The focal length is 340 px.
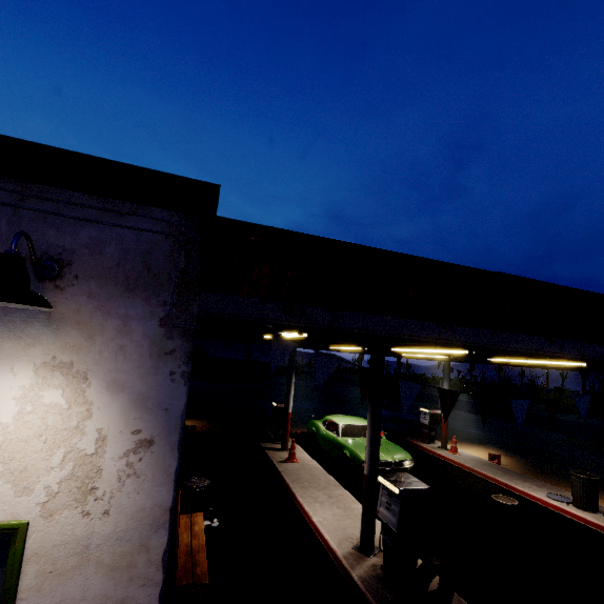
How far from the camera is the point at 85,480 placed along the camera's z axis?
2272mm

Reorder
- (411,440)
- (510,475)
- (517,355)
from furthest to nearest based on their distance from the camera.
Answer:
(411,440), (510,475), (517,355)

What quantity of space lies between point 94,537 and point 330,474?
31.6 feet

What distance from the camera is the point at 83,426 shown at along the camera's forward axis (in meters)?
2.31

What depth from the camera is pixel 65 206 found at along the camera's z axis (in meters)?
2.44

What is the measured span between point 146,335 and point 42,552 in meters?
1.55

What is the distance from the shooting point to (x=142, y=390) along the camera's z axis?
8.04 ft

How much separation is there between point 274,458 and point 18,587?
973cm

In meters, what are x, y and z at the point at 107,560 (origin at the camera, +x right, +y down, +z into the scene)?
(-1.34, 1.79, 2.25)

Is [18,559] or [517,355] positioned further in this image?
[517,355]

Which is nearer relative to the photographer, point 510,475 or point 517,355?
point 517,355

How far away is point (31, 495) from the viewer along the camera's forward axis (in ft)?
7.11

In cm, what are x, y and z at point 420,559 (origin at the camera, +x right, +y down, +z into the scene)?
(231, 504, 641)

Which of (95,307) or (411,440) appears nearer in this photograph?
(95,307)

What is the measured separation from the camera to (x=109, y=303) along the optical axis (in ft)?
8.05

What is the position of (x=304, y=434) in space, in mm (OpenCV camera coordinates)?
(120, 6299, 15739)

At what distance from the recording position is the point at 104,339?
242 centimetres

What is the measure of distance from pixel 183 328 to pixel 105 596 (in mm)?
1891

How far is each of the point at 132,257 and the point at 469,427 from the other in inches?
906

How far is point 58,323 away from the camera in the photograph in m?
2.34

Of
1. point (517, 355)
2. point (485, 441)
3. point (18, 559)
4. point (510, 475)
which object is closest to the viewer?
point (18, 559)

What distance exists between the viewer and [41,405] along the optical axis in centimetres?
225

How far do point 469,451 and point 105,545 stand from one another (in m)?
16.4
